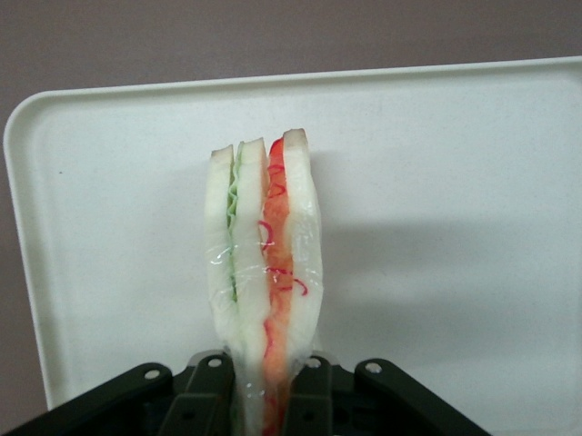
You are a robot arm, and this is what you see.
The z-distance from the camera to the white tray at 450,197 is 227 millimeters.
